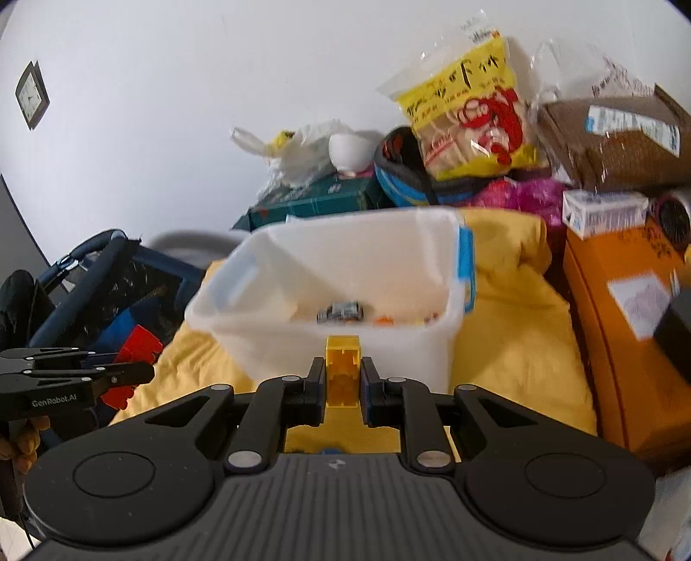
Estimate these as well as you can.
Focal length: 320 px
<question>Compute the depth of the spot at column 111, row 458 in camera coordinates.
A) 5 centimeters
B) 2 centimeters</question>
<answer>A</answer>
<question>Is the spot at column 324, row 291 at a shallower depth than the spot at column 491, row 281?
A) No
B) Yes</question>
<answer>A</answer>
<question>So is the spot at column 605, row 414 further from the camera than 40 centimeters, would you say?
A) No
B) Yes</question>
<answer>A</answer>
<question>Give me the depth of the spot at column 174, row 172.
A) 51 centimeters
B) 86 centimeters</question>
<answer>B</answer>
<question>Could you tell me how far apart the spot at column 174, row 172 and the spot at column 391, row 241 really are?
A) 82 centimeters
B) 349 centimeters
C) 169 centimeters
D) 40 centimeters</question>
<answer>A</answer>
